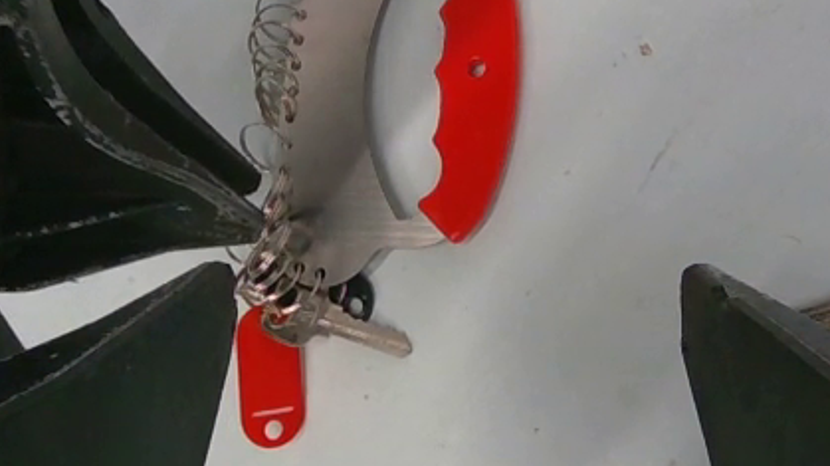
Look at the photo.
Turn the image a quarter turn anticlockwise: which of the red tag at pixel (272, 381) or the black tag at pixel (355, 294) is then nearer the right-hand edge?
Answer:
The red tag
Scanning upward from the bottom edge of the image, which of the black tag at pixel (355, 294) or the red tag at pixel (272, 381) do you hit first?
Answer:
The red tag
Scanning the image from left to right, would you reach the red tag at pixel (272, 381) before or after the gripper?
Answer:
Before
